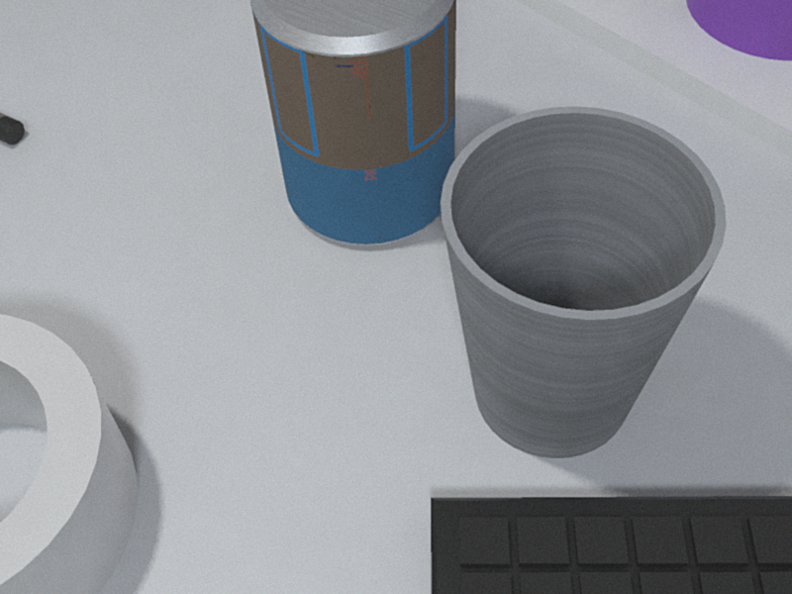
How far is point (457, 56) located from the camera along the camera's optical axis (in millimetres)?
499

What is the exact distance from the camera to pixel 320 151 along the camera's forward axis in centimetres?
38.6

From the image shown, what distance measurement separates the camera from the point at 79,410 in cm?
33.3

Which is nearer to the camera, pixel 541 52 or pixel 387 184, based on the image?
pixel 387 184

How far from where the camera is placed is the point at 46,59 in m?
0.510

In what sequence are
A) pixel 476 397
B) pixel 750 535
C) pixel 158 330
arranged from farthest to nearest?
pixel 158 330 → pixel 476 397 → pixel 750 535

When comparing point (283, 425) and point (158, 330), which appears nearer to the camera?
point (283, 425)

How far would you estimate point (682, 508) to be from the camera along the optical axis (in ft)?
1.118

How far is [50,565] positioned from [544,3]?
0.351 metres

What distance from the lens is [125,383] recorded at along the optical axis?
395 mm

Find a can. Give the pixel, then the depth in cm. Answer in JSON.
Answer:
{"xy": [361, 111], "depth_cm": 36.5}

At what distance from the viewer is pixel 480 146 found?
1.043 feet

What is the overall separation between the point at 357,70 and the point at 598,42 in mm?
191

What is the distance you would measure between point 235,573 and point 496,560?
90 millimetres

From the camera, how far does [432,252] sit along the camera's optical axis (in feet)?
1.402

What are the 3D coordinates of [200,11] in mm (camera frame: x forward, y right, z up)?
(528, -101, 148)

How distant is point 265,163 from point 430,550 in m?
0.198

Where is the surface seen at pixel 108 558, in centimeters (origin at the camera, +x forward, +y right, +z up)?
(34.3, -9.7, -8.8)
